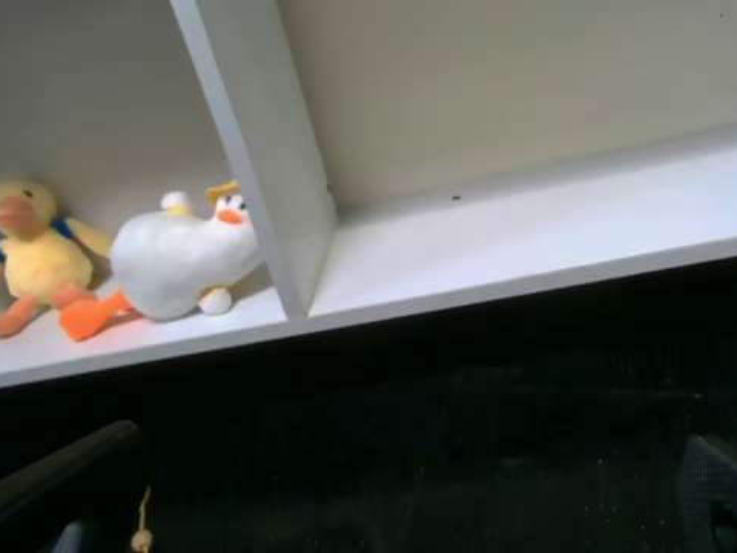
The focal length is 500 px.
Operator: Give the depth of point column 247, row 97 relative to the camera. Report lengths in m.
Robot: 0.288 m
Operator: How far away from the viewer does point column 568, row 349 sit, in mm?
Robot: 362 mm
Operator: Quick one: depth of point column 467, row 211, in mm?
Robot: 421 mm
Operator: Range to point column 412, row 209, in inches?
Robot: 18.0 in
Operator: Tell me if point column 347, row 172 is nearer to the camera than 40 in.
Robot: yes
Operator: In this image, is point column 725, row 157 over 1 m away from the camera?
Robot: no
